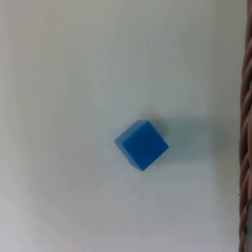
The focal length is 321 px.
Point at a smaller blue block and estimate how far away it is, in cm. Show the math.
Location: (142, 144)
Endpoints: (126, 157), (157, 131)
Span in the image = √((157 − 126)² + (157 − 131)²) = 40 px
True span ≈ 3.4 cm
Depth = focal length × true span / span in the image = 321 × 3.4 / 40 = 27.3 cm
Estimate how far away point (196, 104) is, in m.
0.30
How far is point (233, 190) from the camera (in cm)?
31.8
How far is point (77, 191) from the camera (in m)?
0.27
